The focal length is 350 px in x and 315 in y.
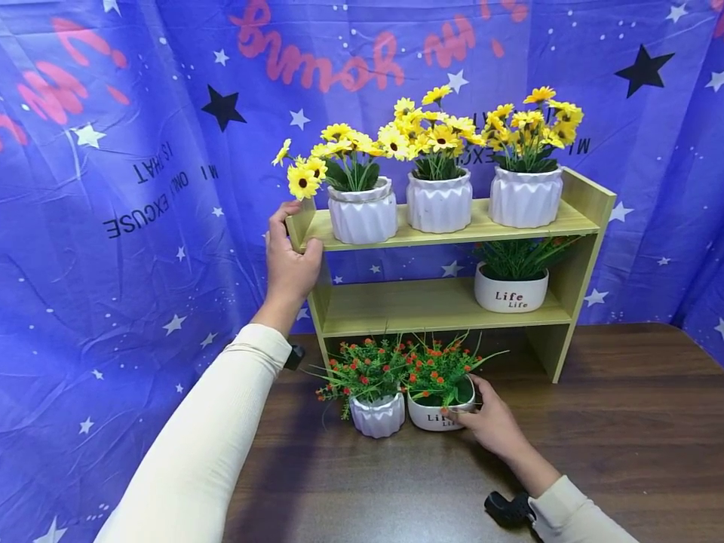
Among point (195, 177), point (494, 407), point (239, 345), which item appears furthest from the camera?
point (195, 177)

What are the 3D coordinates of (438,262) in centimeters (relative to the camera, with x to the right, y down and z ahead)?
(14.8, -1.9, 67.1)

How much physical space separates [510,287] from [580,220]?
147mm

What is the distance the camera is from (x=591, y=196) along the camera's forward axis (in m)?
0.451

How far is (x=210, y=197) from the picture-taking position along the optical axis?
0.664 metres

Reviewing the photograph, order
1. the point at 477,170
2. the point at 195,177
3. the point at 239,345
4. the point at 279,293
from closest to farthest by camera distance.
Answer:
the point at 239,345 < the point at 279,293 < the point at 477,170 < the point at 195,177

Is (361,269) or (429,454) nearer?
(429,454)

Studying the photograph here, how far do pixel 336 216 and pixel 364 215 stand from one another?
0.037m

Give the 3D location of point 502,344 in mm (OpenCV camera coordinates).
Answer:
(296, 170, 723)

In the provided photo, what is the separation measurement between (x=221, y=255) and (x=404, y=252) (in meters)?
0.368

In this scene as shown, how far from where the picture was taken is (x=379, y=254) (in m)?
0.669

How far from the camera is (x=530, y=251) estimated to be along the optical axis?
52.2cm

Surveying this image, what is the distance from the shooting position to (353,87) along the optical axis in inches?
19.72

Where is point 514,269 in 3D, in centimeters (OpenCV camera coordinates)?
(24.3, -0.3, 54.6)

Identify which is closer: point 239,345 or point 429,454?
point 239,345

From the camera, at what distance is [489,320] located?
54.8cm

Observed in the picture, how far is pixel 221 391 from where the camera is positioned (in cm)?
33.3

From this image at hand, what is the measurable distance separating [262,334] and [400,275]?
366mm

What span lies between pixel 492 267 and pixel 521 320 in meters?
0.104

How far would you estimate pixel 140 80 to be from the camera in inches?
19.06

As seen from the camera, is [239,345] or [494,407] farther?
[494,407]

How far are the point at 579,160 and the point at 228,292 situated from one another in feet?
2.375

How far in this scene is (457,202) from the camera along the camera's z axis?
1.471ft
